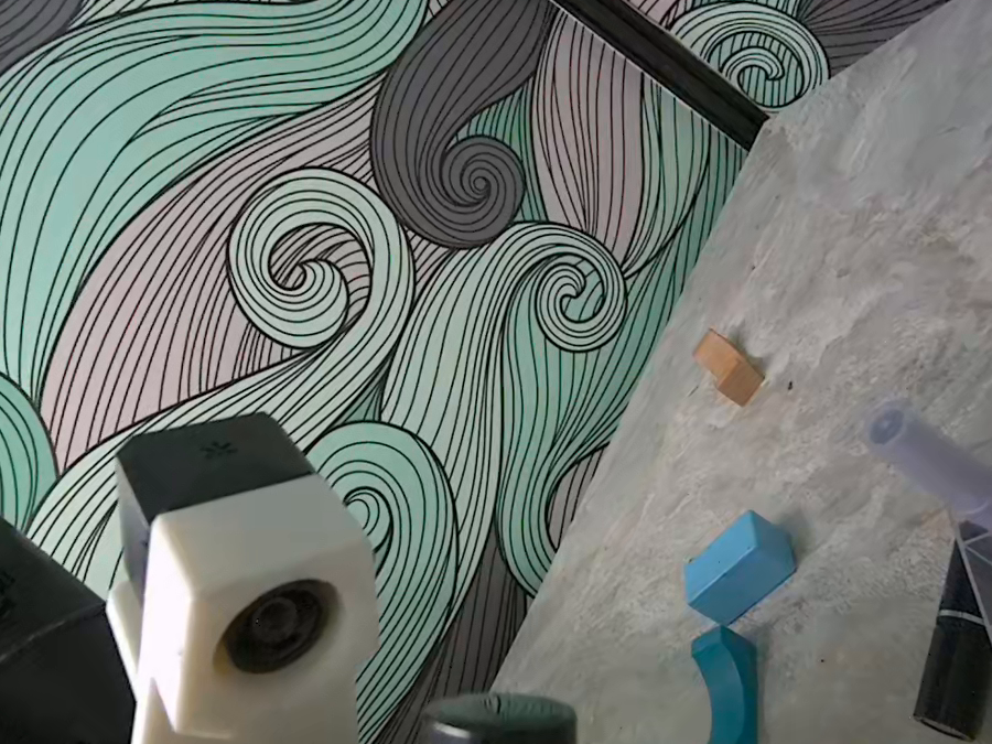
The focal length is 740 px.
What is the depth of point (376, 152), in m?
0.697
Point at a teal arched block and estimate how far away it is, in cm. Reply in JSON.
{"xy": [729, 713], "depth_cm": 34.0}
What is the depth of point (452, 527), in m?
0.713
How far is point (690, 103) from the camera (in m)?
0.775
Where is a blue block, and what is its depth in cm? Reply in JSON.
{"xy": [740, 559], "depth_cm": 36.9}
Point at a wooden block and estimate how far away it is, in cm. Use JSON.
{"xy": [729, 366], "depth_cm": 47.7}
